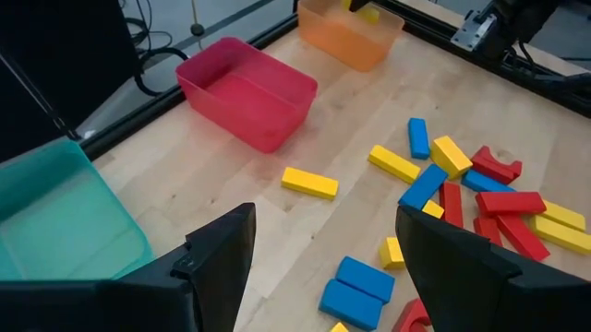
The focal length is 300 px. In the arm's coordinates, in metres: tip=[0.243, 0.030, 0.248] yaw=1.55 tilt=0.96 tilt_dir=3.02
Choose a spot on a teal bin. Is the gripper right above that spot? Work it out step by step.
Teal bin: at (72, 238)
Where the gripper would land: (272, 322)
Offset right in the image ≈ -0.237 m
Offset up in the image ≈ 0.083 m
Image right, in the arm's axes = (cos(yaw), sin(yaw)) = (cos(1.55), sin(1.55)) = (0.021, 1.000)
Image up, in the arm's axes = (-sin(yaw), cos(yaw)) = (-1.000, 0.021)
Move = offset right × image right + offset up × image up = -0.237 × (0.021, 1.000) + 0.083 × (-1.000, 0.021) = (-0.088, -0.235) m
Goal = tip + move = (0.243, 0.030) + (-0.088, -0.235) = (0.155, -0.205) m
Length of the move = √((-0.088)² + (-0.235)²) = 0.251 m
Lined up (within 0.02 m)? 0.251 ≥ 0.02, so no
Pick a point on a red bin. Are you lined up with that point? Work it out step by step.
Red bin: at (251, 93)
Where the gripper would land: (272, 322)
Offset right in the image ≈ -0.053 m
Offset up in the image ≈ 0.350 m
Image right, in the arm's axes = (cos(yaw), sin(yaw)) = (cos(1.55), sin(1.55)) = (0.021, 1.000)
Image up, in the arm's axes = (-sin(yaw), cos(yaw)) = (-1.000, 0.021)
Move = offset right × image right + offset up × image up = -0.053 × (0.021, 1.000) + 0.350 × (-1.000, 0.021) = (-0.351, -0.046) m
Goal = tip + move = (0.243, 0.030) + (-0.351, -0.046) = (-0.108, -0.016) m
Length of the move = √((-0.351)² + (-0.046)²) = 0.354 m
Lined up (within 0.02 m)? 0.354 ≥ 0.02, so no
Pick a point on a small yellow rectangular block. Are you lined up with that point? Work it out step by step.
Small yellow rectangular block: at (448, 156)
Where the gripper would land: (272, 322)
Offset right in the image ≈ 0.248 m
Offset up in the image ≈ 0.223 m
Image right, in the arm's axes = (cos(yaw), sin(yaw)) = (cos(1.55), sin(1.55)) = (0.021, 1.000)
Image up, in the arm's axes = (-sin(yaw), cos(yaw)) = (-1.000, 0.021)
Move = offset right × image right + offset up × image up = 0.248 × (0.021, 1.000) + 0.223 × (-1.000, 0.021) = (-0.218, 0.253) m
Goal = tip + move = (0.243, 0.030) + (-0.218, 0.253) = (0.025, 0.283) m
Length of the move = √((-0.218)² + 0.253²) = 0.334 m
Lined up (within 0.02 m)? 0.334 ≥ 0.02, so no
